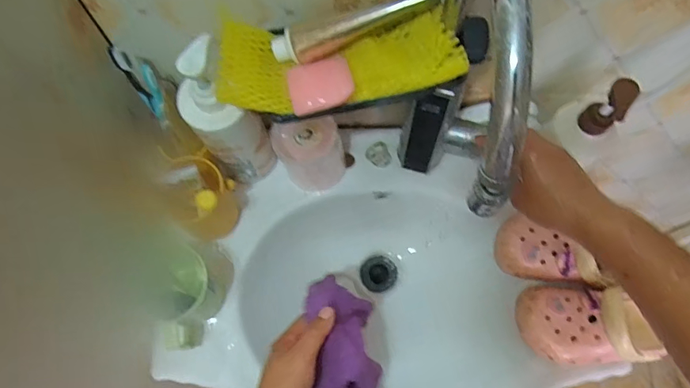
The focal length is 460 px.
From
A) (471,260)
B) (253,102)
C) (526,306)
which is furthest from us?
(471,260)

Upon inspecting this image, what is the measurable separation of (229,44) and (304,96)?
3.26 inches

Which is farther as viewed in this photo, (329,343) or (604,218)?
(329,343)

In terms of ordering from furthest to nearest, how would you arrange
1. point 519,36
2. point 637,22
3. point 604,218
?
point 637,22, point 604,218, point 519,36

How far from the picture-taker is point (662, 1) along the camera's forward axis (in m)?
0.449

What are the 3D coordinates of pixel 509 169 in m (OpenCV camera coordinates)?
(0.099, -0.015, 0.274)

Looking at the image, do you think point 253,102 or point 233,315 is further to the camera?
point 233,315

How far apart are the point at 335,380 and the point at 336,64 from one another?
314 mm

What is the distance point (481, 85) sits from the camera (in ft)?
1.885

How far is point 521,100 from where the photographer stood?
24.9 cm

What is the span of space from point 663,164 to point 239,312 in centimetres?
75.2

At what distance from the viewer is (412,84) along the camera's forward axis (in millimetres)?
415

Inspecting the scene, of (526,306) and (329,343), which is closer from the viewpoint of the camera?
(329,343)

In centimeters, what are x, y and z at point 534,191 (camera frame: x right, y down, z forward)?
(17.3, -0.3, 41.5)

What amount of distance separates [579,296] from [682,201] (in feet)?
2.297

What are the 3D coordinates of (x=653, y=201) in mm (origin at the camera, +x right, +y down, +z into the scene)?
(737, 18, 1087)

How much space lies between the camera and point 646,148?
2.536 ft

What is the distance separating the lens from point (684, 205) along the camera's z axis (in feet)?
3.405

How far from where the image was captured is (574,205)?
39.1cm

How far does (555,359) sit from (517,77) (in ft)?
1.400

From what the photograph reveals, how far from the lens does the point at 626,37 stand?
500 millimetres

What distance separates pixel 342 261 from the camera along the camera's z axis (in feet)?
2.434

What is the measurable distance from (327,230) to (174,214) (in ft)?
0.818
